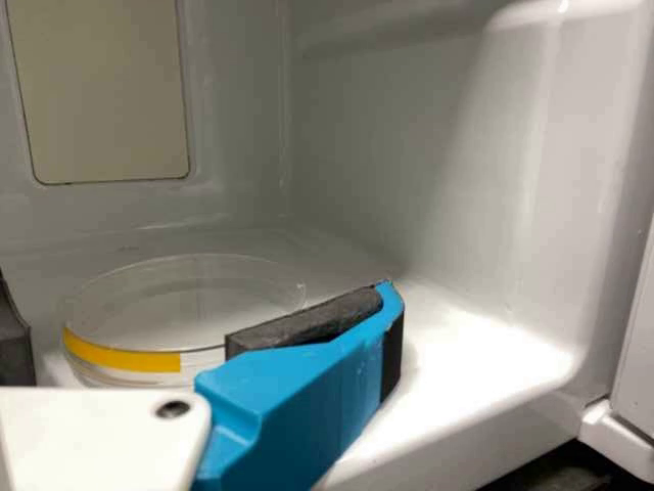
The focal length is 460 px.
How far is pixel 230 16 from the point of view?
13.53 inches

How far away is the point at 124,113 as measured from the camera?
326 millimetres

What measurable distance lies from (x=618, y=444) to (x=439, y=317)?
8.5cm

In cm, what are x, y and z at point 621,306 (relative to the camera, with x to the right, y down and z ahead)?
(11.1, 2.4, 17.2)

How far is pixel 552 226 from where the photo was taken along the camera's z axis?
0.595 ft

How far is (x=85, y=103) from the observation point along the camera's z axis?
314 millimetres

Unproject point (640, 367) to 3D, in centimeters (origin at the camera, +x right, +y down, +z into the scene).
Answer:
(11.5, 4.6, 16.7)

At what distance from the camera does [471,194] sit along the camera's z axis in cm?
21.9

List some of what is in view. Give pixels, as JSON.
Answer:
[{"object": "clear petri dish", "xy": [153, 297]}]

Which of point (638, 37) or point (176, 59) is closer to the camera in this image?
point (638, 37)

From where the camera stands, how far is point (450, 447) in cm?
15.3

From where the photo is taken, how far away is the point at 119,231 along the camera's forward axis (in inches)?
13.50

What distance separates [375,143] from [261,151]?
127mm

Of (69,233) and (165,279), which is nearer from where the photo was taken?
(165,279)

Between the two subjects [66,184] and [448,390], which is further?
[66,184]

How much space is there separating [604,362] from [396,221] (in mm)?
130

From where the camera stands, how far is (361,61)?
287 millimetres

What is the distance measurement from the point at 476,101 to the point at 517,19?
0.119 feet
